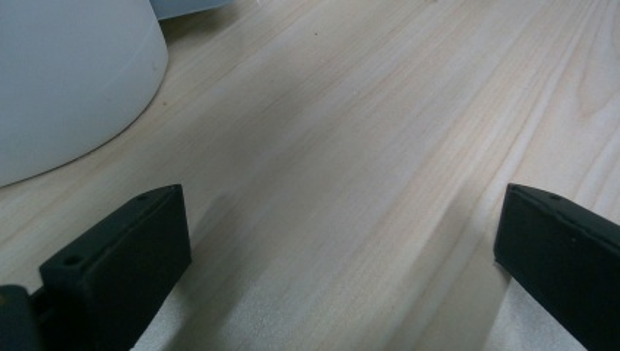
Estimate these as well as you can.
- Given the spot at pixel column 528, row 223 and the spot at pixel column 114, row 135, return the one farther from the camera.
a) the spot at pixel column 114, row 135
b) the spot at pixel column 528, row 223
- a
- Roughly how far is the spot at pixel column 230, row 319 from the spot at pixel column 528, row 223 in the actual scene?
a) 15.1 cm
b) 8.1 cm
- b
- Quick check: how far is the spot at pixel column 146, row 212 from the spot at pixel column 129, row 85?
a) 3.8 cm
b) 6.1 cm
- b
